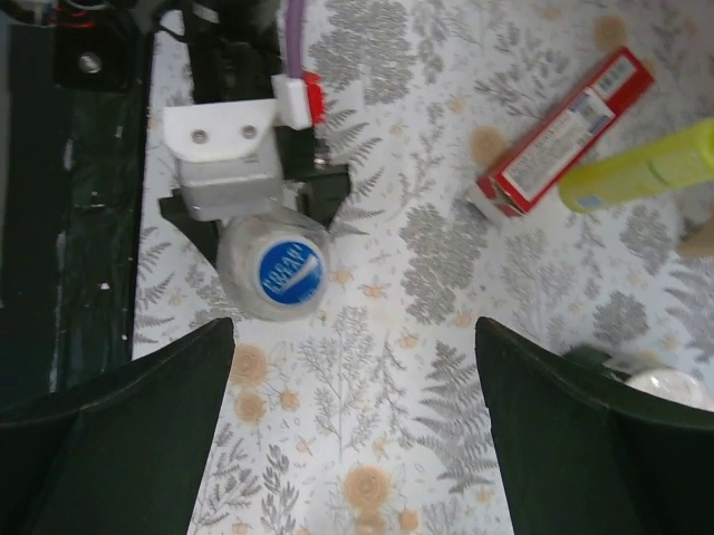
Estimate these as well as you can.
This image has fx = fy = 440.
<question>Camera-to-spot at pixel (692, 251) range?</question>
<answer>45cm</answer>
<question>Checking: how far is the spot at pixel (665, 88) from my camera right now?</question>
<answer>46cm</answer>
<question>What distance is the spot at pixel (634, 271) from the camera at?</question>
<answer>46cm</answer>
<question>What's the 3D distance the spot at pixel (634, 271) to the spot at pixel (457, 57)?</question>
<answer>29cm</answer>
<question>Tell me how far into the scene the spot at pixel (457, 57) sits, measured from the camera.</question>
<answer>44cm</answer>
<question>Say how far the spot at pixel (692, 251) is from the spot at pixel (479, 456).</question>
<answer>30cm</answer>
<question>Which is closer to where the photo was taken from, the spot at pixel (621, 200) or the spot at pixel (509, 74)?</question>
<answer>The spot at pixel (621, 200)</answer>
